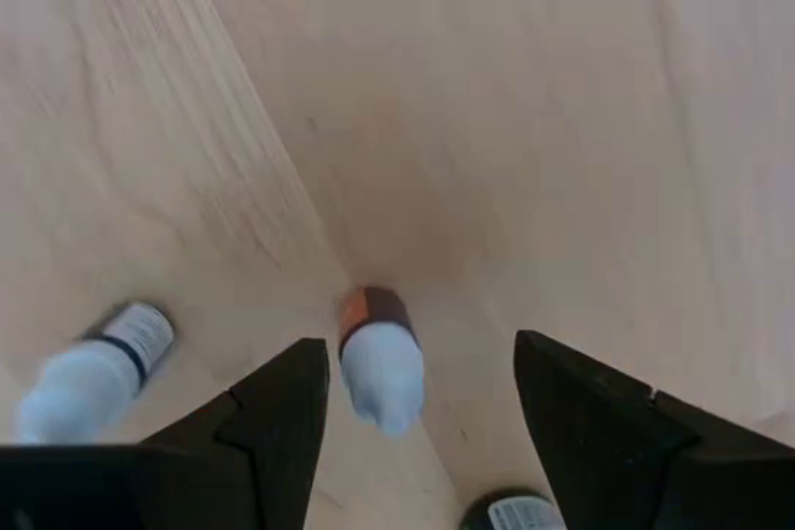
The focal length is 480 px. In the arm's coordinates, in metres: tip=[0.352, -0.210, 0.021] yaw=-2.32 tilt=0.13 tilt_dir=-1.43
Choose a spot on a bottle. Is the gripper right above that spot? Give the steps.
Bottle: at (92, 380)
Where the gripper would land: (420, 339)
Gap right in the picture ≈ -0.073 m
Gap up in the picture ≈ -0.005 m
Picture right, in the arm's axes = (cos(yaw), sin(yaw)) = (cos(-2.32), sin(-2.32)) = (-0.681, -0.732)
Picture up, in the arm's axes = (-sin(yaw), cos(yaw)) = (0.732, -0.681)
Move = gap right × picture right + gap up × picture up = -0.073 × (-0.681, -0.732) + (-0.005) × (0.732, -0.681) = (0.046, 0.057) m
Target = tip + move = (0.352, -0.210) + (0.046, 0.057) = (0.398, -0.153) m
Length of the move = √(0.046² + 0.057²) = 0.073 m
Lined up (within 0.02 m)? 0.073 ≥ 0.02, so no
